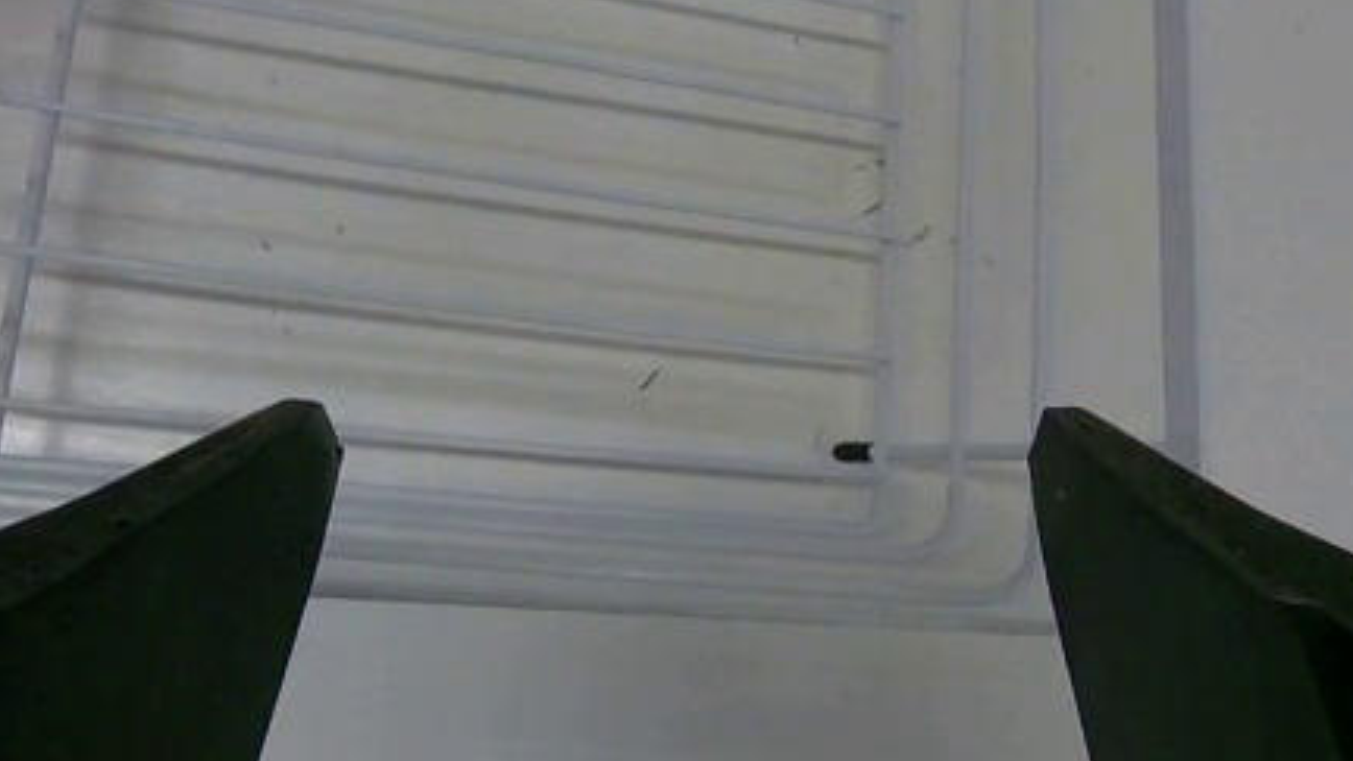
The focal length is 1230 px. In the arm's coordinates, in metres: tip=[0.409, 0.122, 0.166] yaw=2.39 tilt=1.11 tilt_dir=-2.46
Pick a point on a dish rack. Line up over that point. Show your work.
Dish rack: pixel (487, 26)
Spot straight below the gripper: (530, 491)
Gap right in the picture ≈ -0.015 m
Gap up in the picture ≈ 0.114 m
Picture right, in the arm's axes = (cos(yaw), sin(yaw)) = (cos(2.39), sin(2.39)) = (-0.731, 0.683)
Picture up, in the arm's axes = (-sin(yaw), cos(yaw)) = (-0.683, -0.731)
Move = gap right × picture right + gap up × picture up = -0.015 × (-0.731, 0.683) + 0.114 × (-0.683, -0.731) = (-0.067, -0.094) m
Target = tip + move = (0.409, 0.122) + (-0.067, -0.094) = (0.342, 0.028) m
Distance to move = √((-0.067)² + (-0.094)²) = 0.115 m
Already lined up (within 0.02 m)? 0.115 ≥ 0.02, so no
